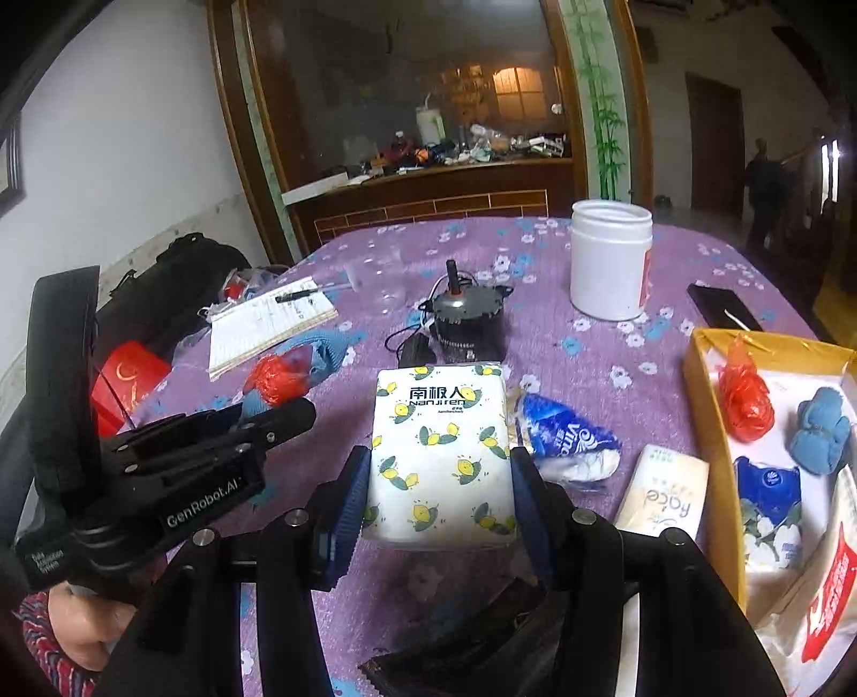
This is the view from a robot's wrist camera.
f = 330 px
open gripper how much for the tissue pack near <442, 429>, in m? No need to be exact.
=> ~0.05 meters
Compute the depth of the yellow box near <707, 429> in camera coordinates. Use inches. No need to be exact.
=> ~6 inches
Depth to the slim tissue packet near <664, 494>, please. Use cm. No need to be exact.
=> ~13 centimeters
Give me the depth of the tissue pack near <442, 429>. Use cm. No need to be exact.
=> ~11 centimeters
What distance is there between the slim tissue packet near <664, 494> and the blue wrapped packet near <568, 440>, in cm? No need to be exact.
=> ~6 centimeters
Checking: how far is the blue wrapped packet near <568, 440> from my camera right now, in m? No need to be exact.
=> ~0.17 meters
